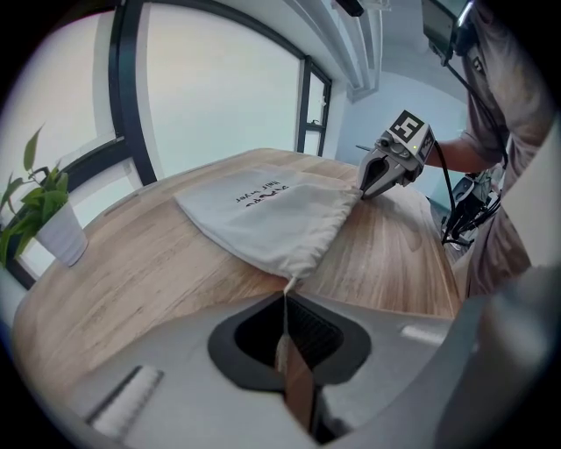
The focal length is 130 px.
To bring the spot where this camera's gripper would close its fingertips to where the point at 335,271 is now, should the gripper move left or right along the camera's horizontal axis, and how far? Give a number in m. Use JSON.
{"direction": "right", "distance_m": 0.047}

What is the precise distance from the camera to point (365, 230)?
0.182 m

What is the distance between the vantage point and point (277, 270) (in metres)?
0.127

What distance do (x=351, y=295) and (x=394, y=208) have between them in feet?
0.810

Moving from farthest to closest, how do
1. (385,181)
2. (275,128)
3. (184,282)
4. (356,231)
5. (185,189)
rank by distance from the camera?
(275,128)
(185,189)
(385,181)
(356,231)
(184,282)

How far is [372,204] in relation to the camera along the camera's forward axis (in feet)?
0.797

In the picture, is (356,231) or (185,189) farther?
(185,189)

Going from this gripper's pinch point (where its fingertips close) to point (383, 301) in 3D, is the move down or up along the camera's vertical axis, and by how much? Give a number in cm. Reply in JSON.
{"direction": "down", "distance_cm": 2.0}

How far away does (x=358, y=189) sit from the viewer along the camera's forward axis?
0.793 ft

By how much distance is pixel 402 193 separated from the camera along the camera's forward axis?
311 mm

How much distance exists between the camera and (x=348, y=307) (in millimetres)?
70

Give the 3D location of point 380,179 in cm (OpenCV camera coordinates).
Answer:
(19.2, -9.3, 21.6)

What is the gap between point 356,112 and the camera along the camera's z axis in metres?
1.838

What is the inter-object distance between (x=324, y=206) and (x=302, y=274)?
0.373 feet

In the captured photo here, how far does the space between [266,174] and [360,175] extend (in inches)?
8.29

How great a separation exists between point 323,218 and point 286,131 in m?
1.540

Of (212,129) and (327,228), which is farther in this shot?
(212,129)

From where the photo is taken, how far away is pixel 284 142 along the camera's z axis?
4.447 ft

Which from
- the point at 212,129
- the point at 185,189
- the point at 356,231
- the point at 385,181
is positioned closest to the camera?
the point at 356,231

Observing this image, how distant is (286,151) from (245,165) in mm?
292

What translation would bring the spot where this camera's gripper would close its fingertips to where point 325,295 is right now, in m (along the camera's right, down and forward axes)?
(0.031, 0.009, 0.000)

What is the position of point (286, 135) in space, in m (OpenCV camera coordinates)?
(0.040, -1.039, 1.324)

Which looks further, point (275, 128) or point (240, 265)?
point (275, 128)

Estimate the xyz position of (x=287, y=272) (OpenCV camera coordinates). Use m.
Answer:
(0.004, 0.044, 0.124)

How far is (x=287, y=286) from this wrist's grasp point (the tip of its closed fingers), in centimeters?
1.1

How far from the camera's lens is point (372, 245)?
0.522 ft

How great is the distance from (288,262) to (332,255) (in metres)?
0.054
